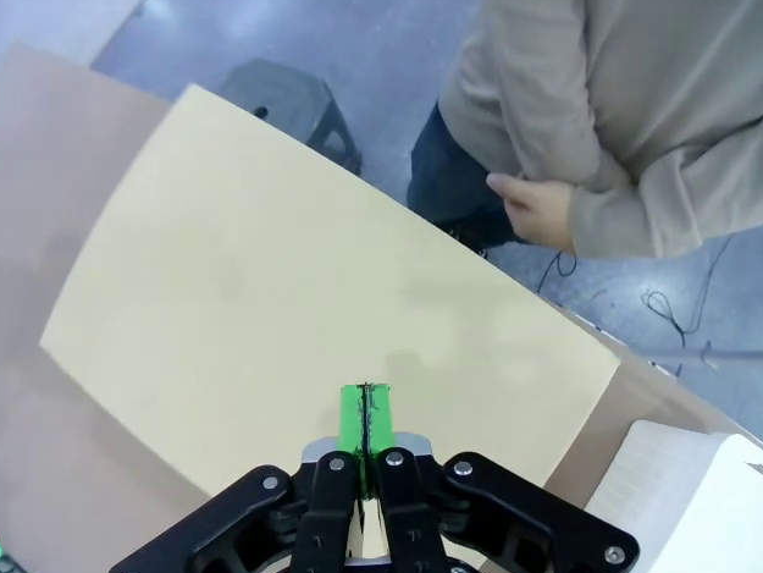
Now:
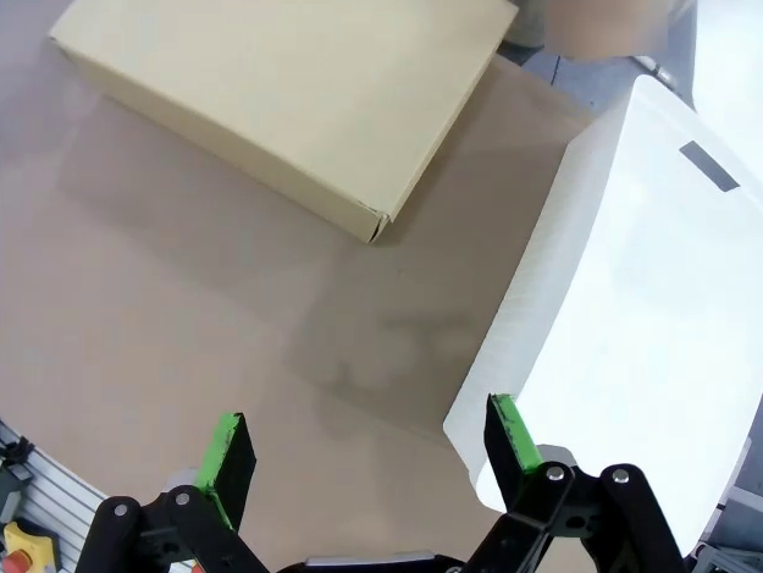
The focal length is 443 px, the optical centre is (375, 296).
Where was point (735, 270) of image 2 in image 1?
out of view
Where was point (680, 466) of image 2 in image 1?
out of view
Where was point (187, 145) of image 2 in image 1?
hidden
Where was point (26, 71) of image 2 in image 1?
[31, 284]
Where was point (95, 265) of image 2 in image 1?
[144, 528]
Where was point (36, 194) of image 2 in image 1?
[69, 442]
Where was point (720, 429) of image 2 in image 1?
out of view
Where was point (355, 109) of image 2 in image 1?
hidden
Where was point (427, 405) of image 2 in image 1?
out of view
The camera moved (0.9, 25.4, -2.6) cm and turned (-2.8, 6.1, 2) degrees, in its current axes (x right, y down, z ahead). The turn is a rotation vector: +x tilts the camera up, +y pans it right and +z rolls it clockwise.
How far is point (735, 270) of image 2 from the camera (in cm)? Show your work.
Same point in image 1: out of view, so can't triangulate
Depth ≈ 39.1 cm
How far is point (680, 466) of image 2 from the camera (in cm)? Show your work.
Same point in image 1: out of view, so can't triangulate
Depth ≈ 39.5 cm
